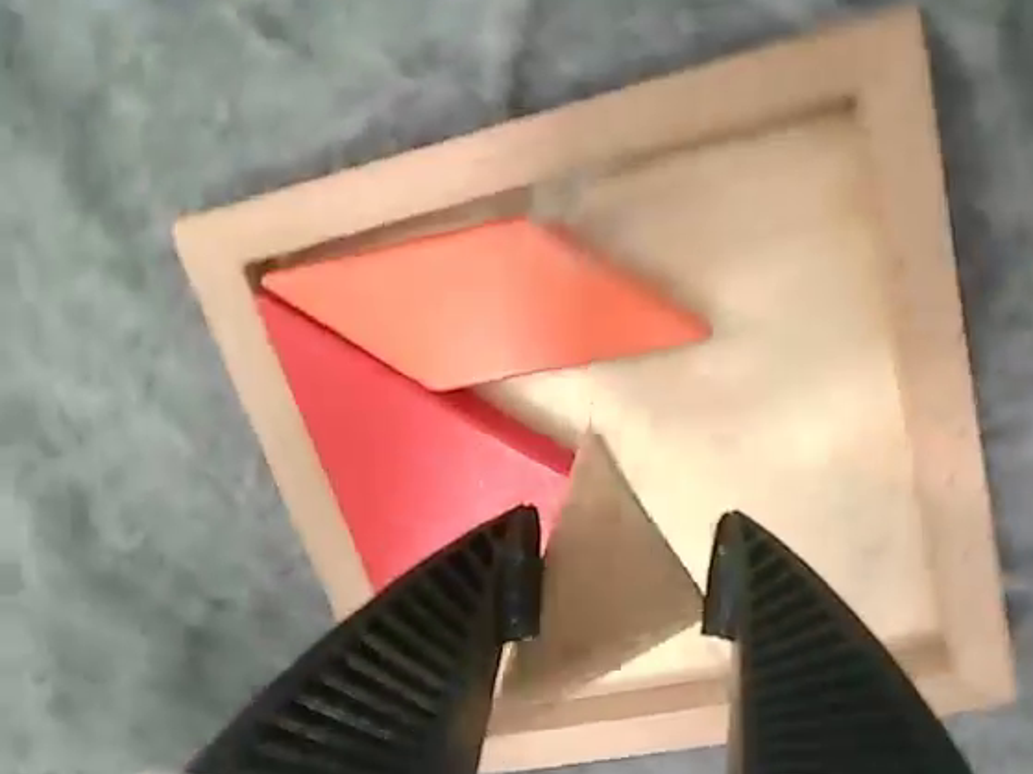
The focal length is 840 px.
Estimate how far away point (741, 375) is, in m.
0.147
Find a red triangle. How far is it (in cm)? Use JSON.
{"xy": [398, 453], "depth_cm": 15.4}
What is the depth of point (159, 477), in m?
0.172
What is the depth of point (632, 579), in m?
0.118
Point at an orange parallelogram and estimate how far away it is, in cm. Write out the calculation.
Position in the image: (483, 302)
Edge pixels: (470, 228), (498, 377)
Size in pixels = √((498 − 470)² + (377 − 228)²) = 152 px
Real size ≈ 2.6 cm
Distance from the camera = focal length × real size / size in pixels = 840 × 2.6 / 152 = 14.4 cm
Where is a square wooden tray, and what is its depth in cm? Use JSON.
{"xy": [934, 294], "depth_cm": 13.1}
